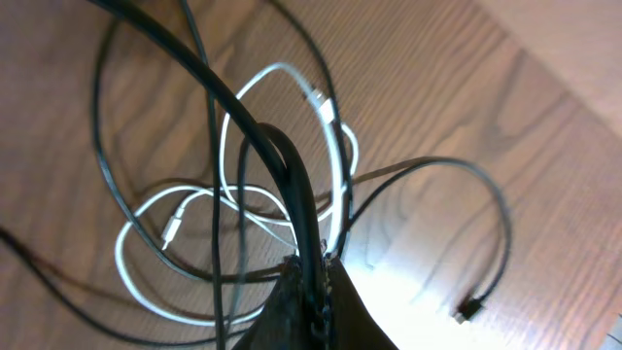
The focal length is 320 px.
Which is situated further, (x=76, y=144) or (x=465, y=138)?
(x=465, y=138)

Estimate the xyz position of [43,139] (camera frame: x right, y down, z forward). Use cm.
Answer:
(-18.1, -2.3, 21.3)

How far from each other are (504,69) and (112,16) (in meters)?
0.316

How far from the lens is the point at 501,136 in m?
0.284

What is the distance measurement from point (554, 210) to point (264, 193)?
27.9 centimetres

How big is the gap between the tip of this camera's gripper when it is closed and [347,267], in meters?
0.179

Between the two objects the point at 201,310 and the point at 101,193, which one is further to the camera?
the point at 201,310

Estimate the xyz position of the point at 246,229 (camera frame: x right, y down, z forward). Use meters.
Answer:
(-0.048, 0.044, 0.244)

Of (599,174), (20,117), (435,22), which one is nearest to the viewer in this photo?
(20,117)

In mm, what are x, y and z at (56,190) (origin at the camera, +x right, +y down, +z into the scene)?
(-175, 11, 217)

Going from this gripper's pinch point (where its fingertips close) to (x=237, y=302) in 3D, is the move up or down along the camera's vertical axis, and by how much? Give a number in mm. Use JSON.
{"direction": "down", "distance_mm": 67}

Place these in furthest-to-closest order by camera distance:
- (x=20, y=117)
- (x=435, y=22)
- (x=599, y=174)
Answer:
(x=599, y=174)
(x=435, y=22)
(x=20, y=117)

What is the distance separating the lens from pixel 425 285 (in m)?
0.282

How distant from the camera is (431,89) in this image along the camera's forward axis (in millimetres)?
266

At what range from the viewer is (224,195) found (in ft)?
0.778

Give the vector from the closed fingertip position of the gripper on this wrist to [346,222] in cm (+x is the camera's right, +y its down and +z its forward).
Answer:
(3.2, 0.5, 16.6)

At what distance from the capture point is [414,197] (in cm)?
27.2

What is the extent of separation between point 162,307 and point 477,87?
1.035 feet

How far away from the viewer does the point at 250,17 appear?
23.2 cm

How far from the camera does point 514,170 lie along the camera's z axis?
290 mm

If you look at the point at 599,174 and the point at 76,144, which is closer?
the point at 76,144

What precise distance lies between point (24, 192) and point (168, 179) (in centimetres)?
9.4

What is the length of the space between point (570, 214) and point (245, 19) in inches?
13.73

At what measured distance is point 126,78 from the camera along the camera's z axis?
0.220 metres

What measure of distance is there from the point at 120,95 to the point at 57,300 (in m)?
0.153

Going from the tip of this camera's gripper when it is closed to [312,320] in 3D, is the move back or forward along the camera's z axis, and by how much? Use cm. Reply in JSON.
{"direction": "back", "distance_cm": 3.0}

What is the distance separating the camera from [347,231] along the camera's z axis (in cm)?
26.1
